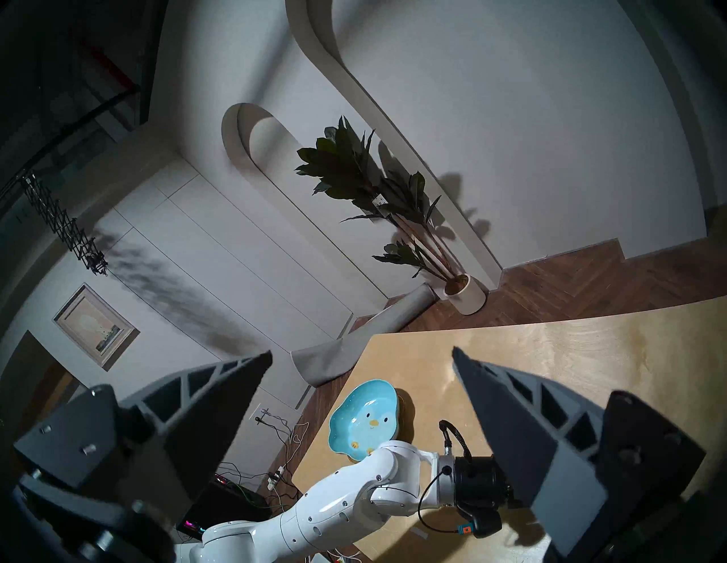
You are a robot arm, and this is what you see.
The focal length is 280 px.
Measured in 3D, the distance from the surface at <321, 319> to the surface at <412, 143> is 2.0 meters.
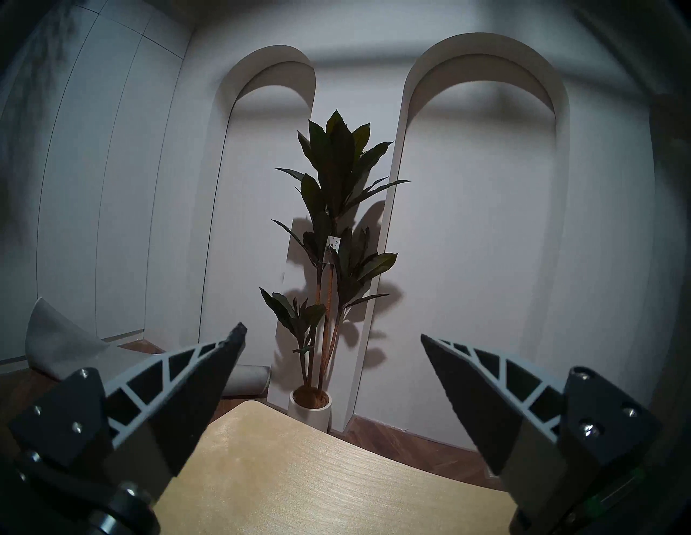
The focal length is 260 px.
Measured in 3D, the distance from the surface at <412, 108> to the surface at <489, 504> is 1.6 meters.
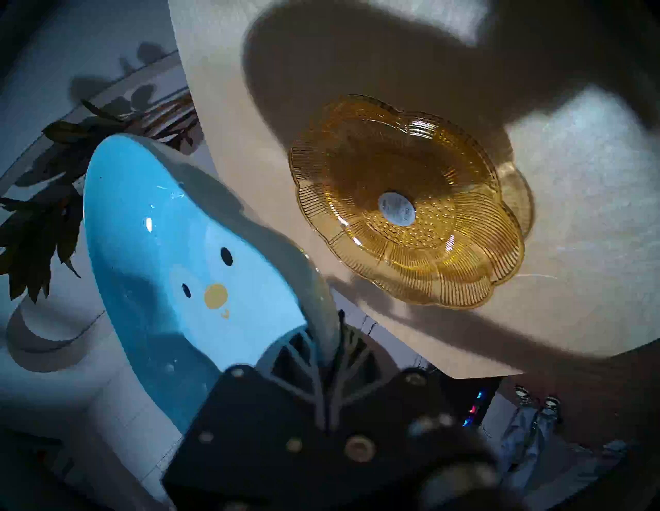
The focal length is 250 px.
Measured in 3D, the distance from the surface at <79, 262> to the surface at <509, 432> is 3.3 meters.
